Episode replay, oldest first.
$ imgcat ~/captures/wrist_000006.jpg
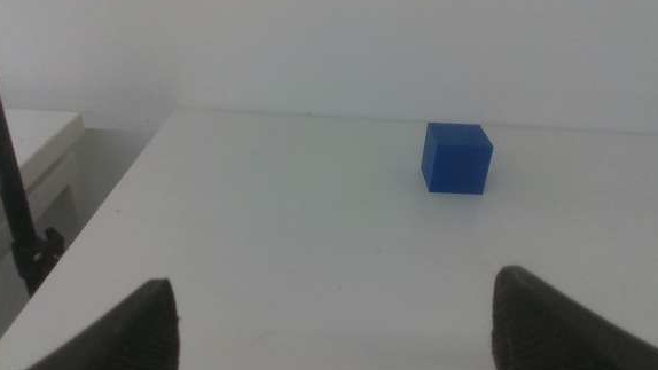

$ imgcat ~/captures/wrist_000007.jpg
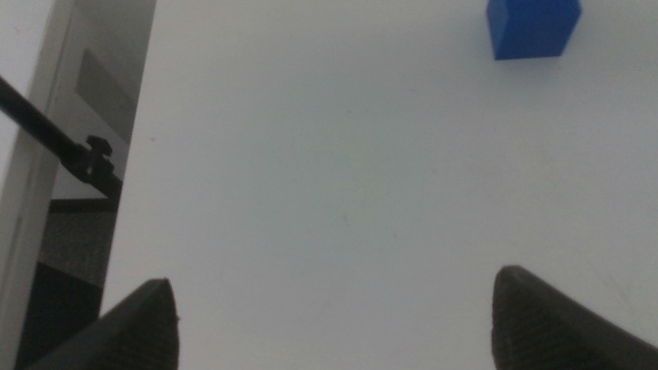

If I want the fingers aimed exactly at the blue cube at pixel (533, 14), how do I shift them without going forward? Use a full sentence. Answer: For the TCP to aim directly at the blue cube at pixel (533, 14), the required in-plane correction is 142 mm to the right and 43 mm up.
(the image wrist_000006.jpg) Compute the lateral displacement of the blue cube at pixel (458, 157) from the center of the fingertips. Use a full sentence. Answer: Laterally, the blue cube at pixel (458, 157) lies away from the gripper tips by 118 mm to the right.
